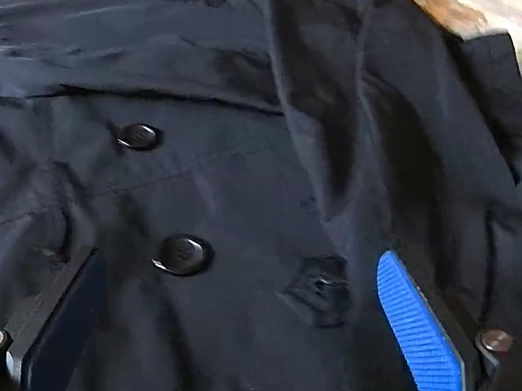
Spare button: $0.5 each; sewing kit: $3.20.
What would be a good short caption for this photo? Gripper above a dark buttoned garment
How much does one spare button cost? $0.5
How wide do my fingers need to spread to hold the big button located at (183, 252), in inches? 0.9 inches.
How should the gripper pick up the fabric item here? Pinch a loose fold gently
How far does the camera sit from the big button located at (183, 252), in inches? 7.1 inches.
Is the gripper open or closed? The gripper is open, with its two fingers well apart.
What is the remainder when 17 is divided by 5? The remainder is 2.
